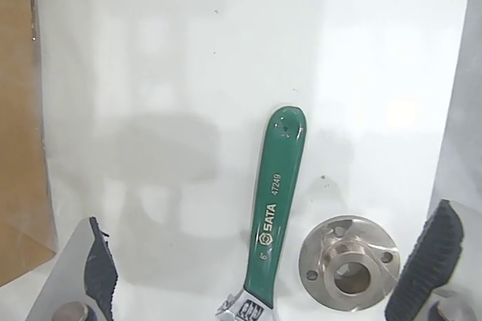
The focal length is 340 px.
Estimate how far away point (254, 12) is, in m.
0.17
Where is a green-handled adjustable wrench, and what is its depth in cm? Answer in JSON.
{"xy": [277, 188], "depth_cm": 18.0}
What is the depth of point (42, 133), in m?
0.20
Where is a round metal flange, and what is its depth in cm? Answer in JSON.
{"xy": [348, 272], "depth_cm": 17.5}
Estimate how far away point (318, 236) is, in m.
0.19
